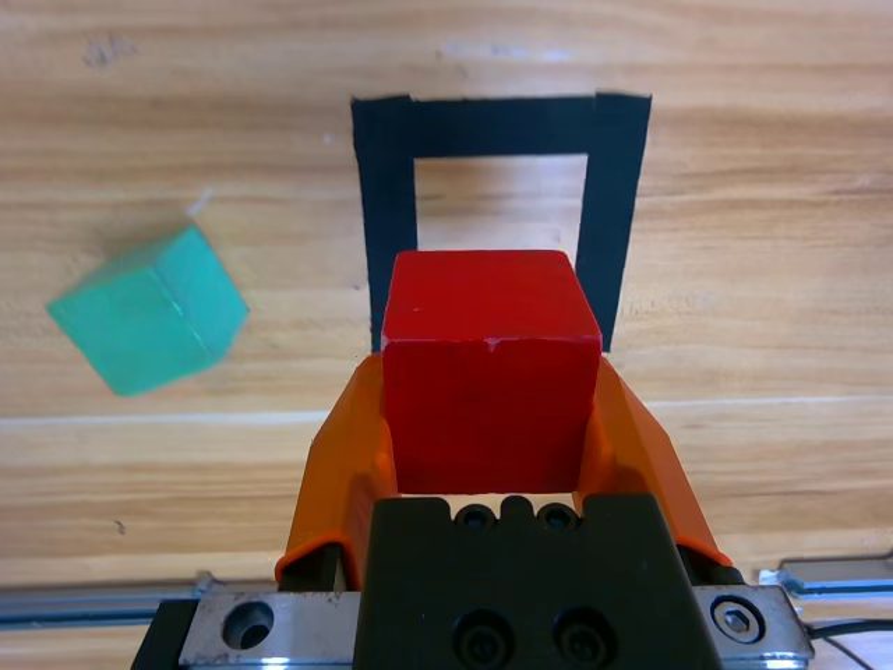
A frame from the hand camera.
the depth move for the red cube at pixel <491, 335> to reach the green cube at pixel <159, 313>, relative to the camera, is farther
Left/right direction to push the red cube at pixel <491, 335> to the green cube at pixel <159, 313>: left.
